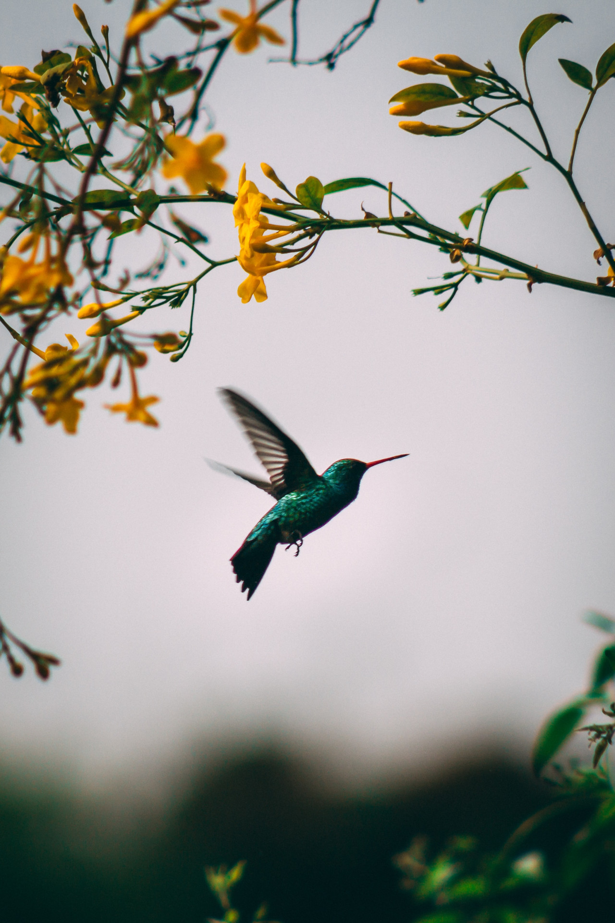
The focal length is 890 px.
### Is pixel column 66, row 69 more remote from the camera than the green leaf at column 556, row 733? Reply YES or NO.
YES

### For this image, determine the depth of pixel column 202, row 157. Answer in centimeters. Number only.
30.3

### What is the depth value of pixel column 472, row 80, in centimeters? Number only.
44.6

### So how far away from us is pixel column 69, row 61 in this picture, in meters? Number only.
0.447

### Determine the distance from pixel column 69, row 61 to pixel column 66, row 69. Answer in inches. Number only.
0.4

